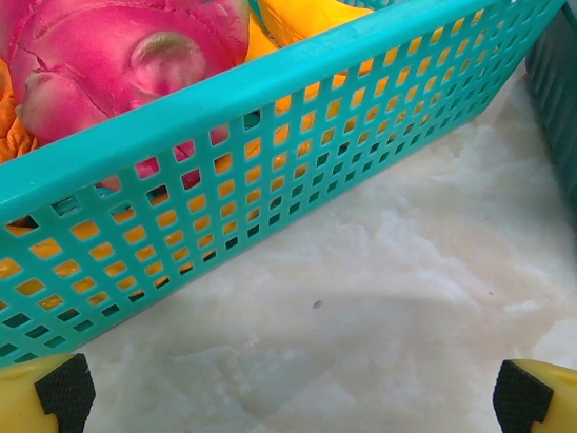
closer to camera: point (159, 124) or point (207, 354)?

Point (159, 124).

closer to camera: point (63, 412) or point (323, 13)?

Point (63, 412).

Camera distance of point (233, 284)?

185mm.

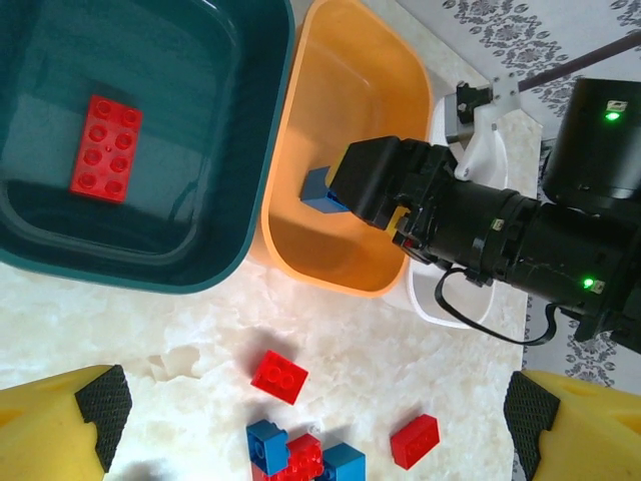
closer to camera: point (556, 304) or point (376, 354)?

Point (556, 304).

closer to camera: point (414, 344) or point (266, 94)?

Point (266, 94).

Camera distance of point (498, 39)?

507mm.

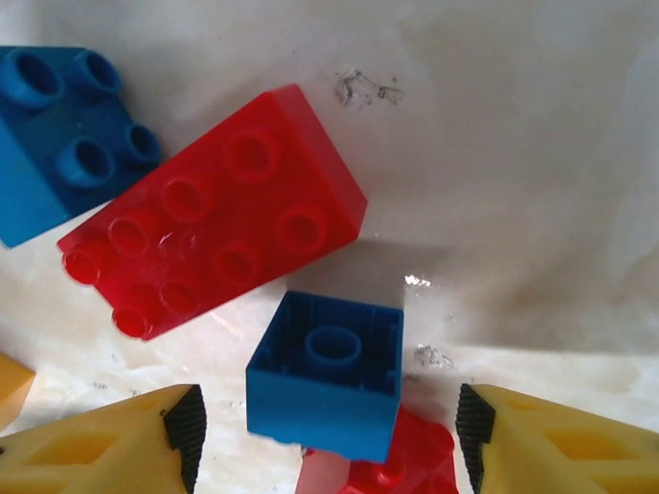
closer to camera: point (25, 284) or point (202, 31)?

Point (202, 31).

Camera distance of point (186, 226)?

82mm.

